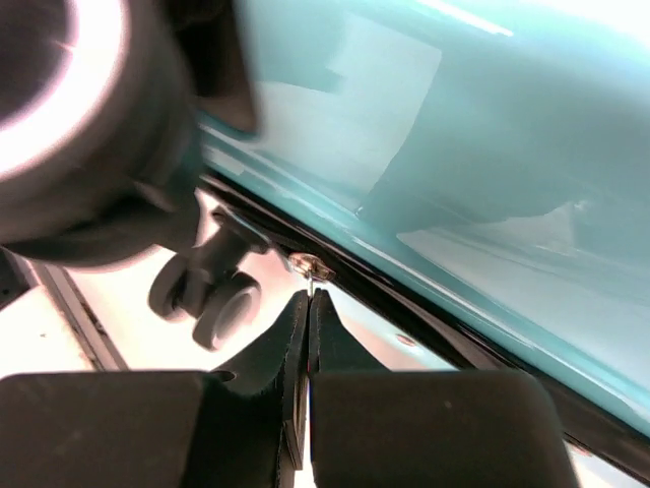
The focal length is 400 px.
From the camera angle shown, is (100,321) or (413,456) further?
(100,321)

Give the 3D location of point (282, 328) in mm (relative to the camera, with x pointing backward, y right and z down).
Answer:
(-104, -11, 21)

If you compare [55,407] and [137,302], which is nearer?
[55,407]

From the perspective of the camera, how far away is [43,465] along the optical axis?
29 millimetres

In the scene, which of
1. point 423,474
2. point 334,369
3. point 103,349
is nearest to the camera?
point 423,474

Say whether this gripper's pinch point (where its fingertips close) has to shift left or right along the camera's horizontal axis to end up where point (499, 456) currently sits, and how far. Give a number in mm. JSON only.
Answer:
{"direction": "right", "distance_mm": 18}

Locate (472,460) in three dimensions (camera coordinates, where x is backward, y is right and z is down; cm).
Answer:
(-2.9, 1.1, 1.6)

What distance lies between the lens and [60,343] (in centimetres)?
33.2

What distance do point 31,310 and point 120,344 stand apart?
9.5cm

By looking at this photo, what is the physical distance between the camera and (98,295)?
0.348 meters

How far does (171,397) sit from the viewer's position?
0.032 meters

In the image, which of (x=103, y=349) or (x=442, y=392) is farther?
(x=103, y=349)

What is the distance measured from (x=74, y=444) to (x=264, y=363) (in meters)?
0.053

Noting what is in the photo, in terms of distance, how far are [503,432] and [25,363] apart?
0.404 m

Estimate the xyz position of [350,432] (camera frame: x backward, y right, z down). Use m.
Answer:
(-0.030, 0.002, 0.014)

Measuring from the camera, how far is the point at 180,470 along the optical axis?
30 mm

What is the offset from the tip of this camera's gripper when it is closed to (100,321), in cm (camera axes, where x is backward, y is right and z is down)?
(-18.9, -18.8, 4.4)

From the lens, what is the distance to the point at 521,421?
31 millimetres

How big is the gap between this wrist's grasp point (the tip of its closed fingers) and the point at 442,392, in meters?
0.118

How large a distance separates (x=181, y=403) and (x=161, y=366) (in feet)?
1.045

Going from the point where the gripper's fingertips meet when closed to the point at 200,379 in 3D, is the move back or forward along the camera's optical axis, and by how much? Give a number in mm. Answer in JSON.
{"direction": "back", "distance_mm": 115}

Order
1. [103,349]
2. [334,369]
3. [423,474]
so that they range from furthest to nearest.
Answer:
[103,349] > [334,369] > [423,474]

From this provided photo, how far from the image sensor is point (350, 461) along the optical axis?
0.096ft

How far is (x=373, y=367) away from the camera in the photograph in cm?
7.9

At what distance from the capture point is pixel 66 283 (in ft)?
1.175

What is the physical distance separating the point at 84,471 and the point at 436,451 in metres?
0.026

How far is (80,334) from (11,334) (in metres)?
0.063
